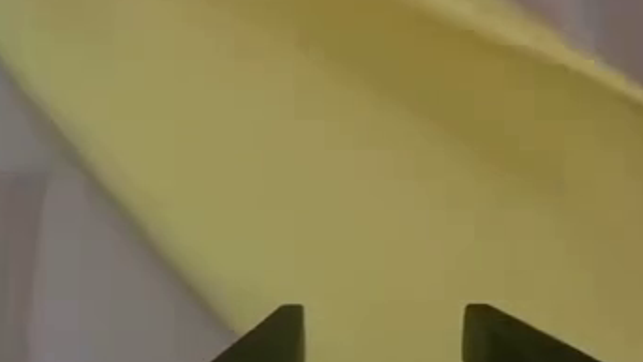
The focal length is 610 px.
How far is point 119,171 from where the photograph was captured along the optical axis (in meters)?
0.205

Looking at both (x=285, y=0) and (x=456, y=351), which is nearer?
(x=456, y=351)

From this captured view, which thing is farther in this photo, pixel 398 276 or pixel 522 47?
pixel 522 47

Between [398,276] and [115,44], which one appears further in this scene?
[115,44]

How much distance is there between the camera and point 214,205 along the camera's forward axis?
196mm

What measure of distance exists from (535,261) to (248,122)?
0.102 m

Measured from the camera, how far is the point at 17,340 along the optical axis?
184 mm

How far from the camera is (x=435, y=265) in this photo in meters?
0.180

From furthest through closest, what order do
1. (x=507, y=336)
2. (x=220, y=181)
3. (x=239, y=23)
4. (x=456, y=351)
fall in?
(x=239, y=23) > (x=220, y=181) > (x=456, y=351) > (x=507, y=336)

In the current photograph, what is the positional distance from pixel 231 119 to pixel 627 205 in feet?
0.421

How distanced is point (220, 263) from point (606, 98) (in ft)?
0.439

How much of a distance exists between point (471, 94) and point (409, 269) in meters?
0.063

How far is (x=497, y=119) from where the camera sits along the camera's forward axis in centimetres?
19.8

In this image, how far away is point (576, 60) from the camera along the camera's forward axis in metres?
0.204

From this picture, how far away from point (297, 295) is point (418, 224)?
43 mm

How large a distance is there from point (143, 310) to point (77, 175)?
5.5 cm

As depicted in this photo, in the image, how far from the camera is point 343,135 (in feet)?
0.661

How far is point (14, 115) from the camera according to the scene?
0.721 feet

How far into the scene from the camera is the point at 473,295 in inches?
6.88

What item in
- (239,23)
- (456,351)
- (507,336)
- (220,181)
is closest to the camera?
(507,336)

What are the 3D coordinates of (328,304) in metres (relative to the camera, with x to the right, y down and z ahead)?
(0.002, 0.037, 0.178)

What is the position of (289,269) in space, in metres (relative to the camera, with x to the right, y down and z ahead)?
(-0.010, 0.027, 0.184)

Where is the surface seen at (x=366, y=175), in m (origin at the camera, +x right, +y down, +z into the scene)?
(0.014, -0.002, 0.195)
